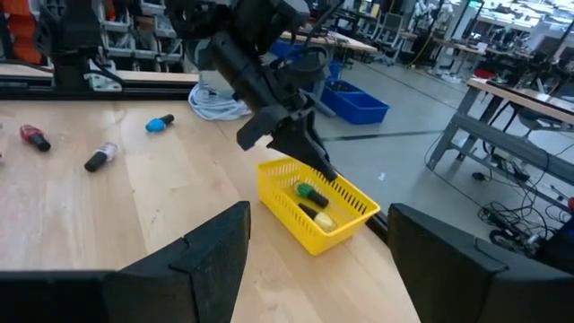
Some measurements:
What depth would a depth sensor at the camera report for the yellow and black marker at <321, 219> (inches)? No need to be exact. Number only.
16
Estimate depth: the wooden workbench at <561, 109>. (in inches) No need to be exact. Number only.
75
